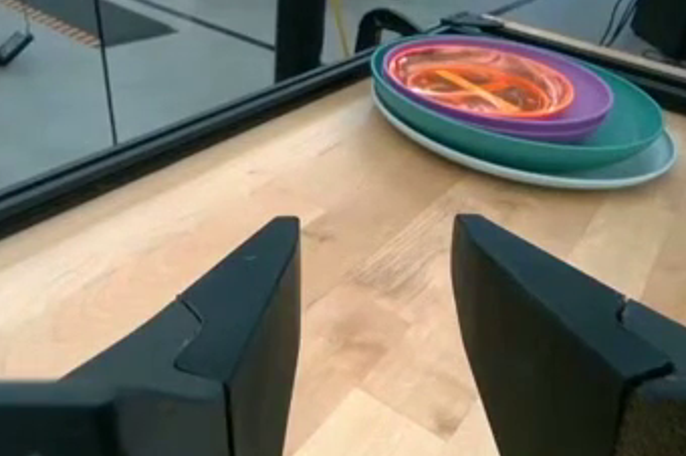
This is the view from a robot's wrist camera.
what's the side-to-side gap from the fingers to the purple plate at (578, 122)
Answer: 19.2cm to the right
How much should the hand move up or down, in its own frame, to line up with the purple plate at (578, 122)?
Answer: 10.2cm down
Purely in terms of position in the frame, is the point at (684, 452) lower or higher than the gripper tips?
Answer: Lower
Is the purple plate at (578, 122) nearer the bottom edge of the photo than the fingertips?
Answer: No
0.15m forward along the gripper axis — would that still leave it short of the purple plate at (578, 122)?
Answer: Yes
